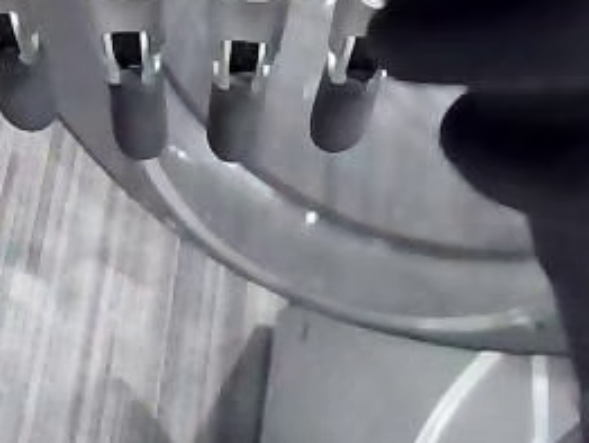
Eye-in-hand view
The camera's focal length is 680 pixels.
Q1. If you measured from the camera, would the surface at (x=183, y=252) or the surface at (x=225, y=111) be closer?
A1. The surface at (x=225, y=111).

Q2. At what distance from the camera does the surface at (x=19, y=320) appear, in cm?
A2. 58.1 cm.

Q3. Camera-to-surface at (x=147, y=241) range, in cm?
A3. 67.1 cm.

